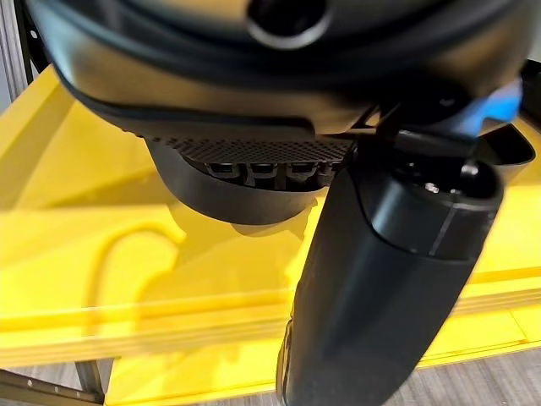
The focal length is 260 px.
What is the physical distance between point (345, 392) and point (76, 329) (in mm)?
166

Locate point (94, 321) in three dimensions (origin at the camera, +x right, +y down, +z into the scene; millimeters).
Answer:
(-115, 64, 158)

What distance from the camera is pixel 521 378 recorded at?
0.729m

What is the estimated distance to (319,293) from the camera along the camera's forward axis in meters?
0.062

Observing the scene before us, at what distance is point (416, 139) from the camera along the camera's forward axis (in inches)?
1.94

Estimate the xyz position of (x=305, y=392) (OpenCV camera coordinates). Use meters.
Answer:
(0.006, 0.050, 0.073)

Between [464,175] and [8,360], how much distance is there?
243 mm

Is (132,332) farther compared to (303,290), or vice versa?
(132,332)

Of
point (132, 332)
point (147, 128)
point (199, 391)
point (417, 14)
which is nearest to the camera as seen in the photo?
point (417, 14)

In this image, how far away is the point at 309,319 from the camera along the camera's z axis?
2.55 inches

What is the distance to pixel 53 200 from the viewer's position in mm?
208

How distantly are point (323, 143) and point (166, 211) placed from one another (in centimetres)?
17.2

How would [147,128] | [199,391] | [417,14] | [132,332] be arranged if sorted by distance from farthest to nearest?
[199,391] → [132,332] → [147,128] → [417,14]

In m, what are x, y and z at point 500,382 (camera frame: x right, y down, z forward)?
(0.606, 0.466, 0.720)

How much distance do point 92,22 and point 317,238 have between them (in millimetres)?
58

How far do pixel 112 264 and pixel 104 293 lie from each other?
0.067ft

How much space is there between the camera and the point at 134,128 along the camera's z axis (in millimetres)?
61

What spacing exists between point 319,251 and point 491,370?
0.991 meters

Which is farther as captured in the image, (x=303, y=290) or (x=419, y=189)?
(x=303, y=290)

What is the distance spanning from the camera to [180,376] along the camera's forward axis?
49.7 cm

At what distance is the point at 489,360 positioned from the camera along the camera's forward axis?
747 mm

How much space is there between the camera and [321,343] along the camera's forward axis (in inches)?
2.44

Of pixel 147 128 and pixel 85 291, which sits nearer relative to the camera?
pixel 147 128
